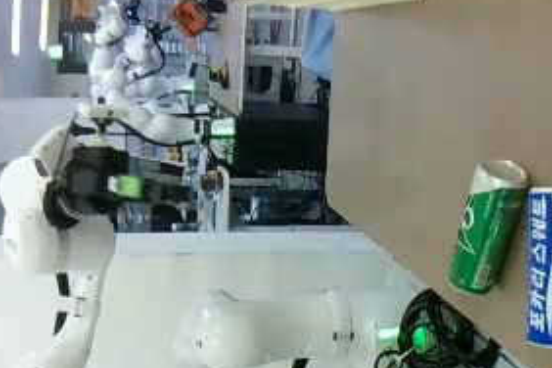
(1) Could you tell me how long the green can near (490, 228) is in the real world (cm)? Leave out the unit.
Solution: 13.9
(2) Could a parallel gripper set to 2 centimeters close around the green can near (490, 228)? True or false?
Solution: false
